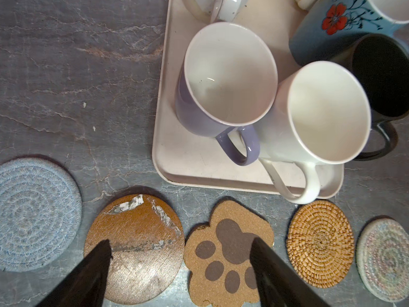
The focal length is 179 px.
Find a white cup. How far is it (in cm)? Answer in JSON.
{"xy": [324, 113], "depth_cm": 17.6}
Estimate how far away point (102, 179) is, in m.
0.21
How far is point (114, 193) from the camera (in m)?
0.21
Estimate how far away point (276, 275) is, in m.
0.07
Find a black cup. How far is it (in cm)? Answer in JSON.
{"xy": [384, 77], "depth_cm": 19.4}
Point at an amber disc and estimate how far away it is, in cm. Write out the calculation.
Position in the image: (143, 245)
Endpoints: (113, 201), (159, 293)
Span in the image = sqrt((159 - 113)^2 + (293 - 201)^2) = 103 px
Real span: about 11.1 cm
Distance from the camera = focal length * real span / span in the image = 179 * 11.1 / 103 = 19.3 cm
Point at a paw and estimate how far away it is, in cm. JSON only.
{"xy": [225, 237], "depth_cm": 22.3}
